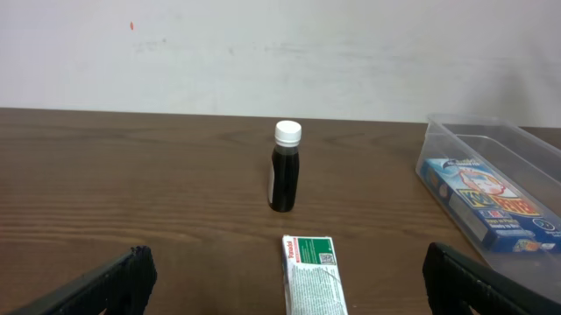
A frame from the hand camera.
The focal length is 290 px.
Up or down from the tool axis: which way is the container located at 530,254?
down
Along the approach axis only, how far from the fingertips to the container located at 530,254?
0.129 m
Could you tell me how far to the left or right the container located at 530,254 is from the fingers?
right by 0.234 m
